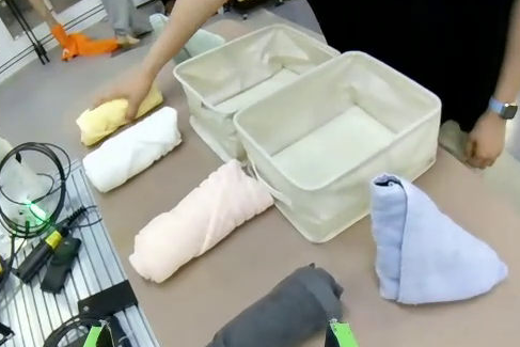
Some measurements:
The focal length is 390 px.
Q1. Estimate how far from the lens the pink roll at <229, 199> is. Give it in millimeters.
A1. 607 millimeters

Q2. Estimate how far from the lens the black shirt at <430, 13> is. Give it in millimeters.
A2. 522 millimeters

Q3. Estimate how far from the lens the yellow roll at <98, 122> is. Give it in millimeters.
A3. 871 millimeters

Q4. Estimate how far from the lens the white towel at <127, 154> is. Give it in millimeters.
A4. 744 millimeters

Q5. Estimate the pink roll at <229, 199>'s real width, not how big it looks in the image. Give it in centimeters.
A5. 8.6 centimeters

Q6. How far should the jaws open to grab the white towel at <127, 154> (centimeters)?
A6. 8.8 centimeters

